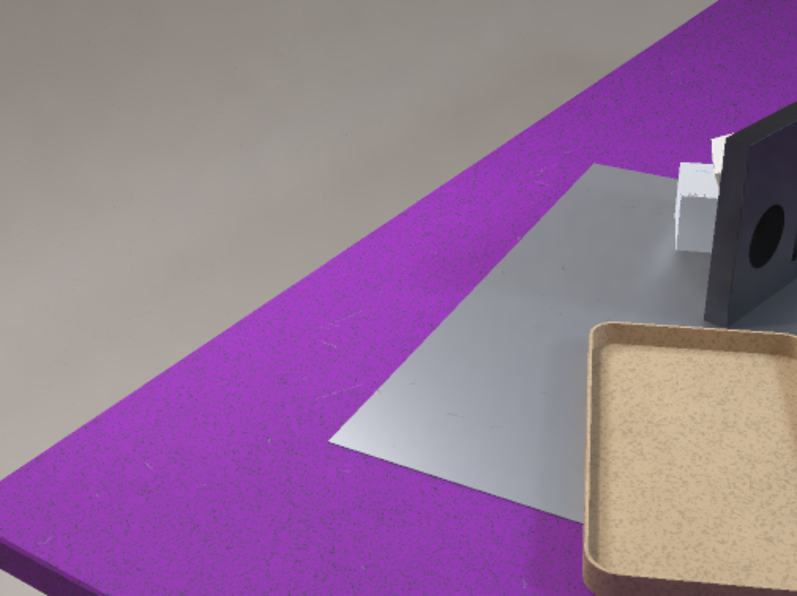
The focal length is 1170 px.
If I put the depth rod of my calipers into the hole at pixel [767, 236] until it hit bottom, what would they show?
roughly 1.9cm

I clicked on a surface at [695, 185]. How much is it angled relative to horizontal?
roughly 0°

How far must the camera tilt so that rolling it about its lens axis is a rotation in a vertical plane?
roughly 30°

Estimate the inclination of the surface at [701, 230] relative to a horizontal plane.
roughly 90°

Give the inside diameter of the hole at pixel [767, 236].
roughly 5.4cm

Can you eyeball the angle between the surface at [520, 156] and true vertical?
roughly 90°

